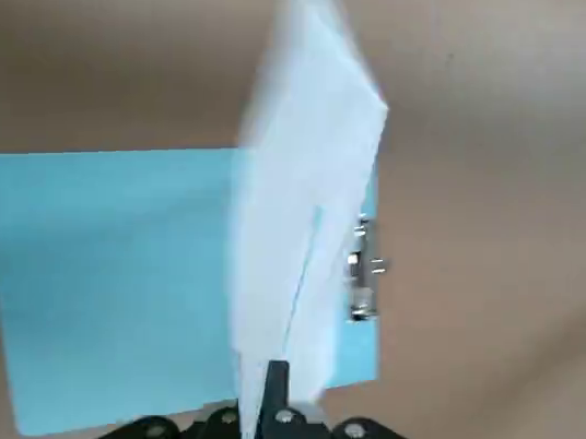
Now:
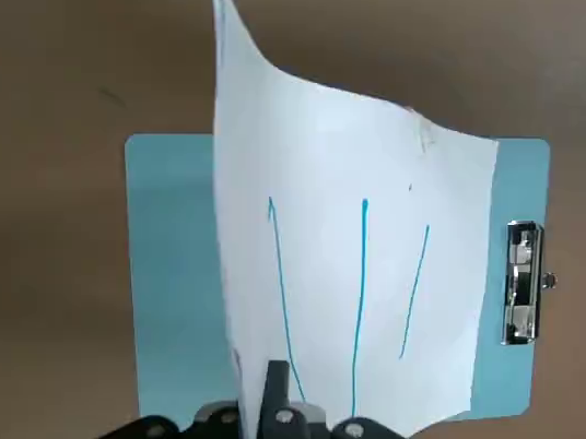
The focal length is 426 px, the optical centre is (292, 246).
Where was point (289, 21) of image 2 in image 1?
[129, 48]
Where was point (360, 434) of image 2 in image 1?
on the gripper
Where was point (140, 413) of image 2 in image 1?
[16, 414]
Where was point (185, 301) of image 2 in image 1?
[52, 307]
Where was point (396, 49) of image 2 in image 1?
[231, 72]
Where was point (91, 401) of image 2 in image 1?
out of view
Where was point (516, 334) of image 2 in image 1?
[358, 312]
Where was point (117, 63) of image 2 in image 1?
out of view
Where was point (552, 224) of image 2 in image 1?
[382, 217]
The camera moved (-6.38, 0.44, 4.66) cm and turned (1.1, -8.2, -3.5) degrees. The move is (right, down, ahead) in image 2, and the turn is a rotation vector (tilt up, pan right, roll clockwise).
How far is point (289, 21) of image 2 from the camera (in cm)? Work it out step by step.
Match in image 1: (129, 48)
Lens distortion: small
With the camera's turn undone = (129, 48) rotated by (-1.1, 8.2, 3.5) degrees = (208, 58)
Parallax in x = 208 - 289 = -81 px
Pixels from centre = 208 - 292 = -84 px
Depth = (focal length · move right - pixels from centre · move ahead) / parallax = (426 · (-6.38) - (-84) · 4.66) / (-81) = (-2717.88 - (-391.44)) / (-81) = -2326.44 / (-81) = 28.7 cm
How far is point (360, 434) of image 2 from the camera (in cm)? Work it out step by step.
Match in image 1: it moves with the camera, so can't triangulate
Depth by eye ≈ 10.2 cm
